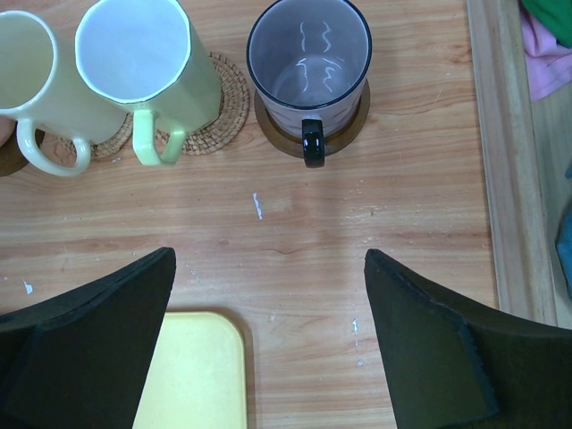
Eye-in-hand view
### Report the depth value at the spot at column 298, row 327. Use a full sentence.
In camera coordinates, the spot at column 298, row 327 has a depth of 0.319 meters.

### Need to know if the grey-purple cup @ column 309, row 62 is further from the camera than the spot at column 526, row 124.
yes

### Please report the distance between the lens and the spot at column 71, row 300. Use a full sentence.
From the lens, the spot at column 71, row 300 is about 0.088 meters away.

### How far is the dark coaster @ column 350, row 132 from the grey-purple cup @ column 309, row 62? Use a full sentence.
The grey-purple cup @ column 309, row 62 lies at a distance from the dark coaster @ column 350, row 132 of about 0.075 meters.

